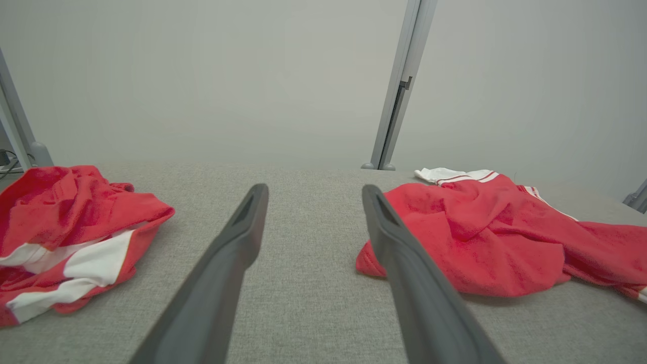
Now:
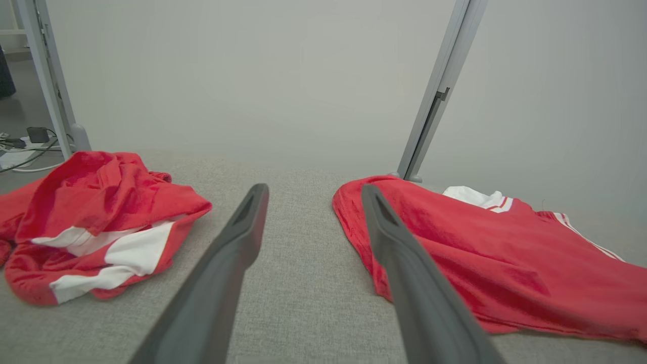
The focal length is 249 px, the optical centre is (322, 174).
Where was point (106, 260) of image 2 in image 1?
[65, 274]
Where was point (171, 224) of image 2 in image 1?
[130, 232]
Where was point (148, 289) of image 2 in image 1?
[112, 299]
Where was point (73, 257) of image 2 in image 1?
[31, 275]
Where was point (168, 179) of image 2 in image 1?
[129, 188]
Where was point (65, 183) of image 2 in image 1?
[20, 201]
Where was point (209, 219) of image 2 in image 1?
[174, 224]
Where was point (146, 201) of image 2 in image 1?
[104, 212]
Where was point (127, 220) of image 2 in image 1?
[85, 232]
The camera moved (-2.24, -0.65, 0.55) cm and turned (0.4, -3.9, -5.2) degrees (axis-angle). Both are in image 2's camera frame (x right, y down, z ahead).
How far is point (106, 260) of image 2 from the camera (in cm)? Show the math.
In image 1: (65, 274)
Lens distortion: too large to triangulate
Estimated depth ≈ 18.4 cm
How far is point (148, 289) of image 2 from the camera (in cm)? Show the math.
In image 1: (112, 299)
Lens distortion: too large to triangulate
Estimated depth ≈ 19.8 cm
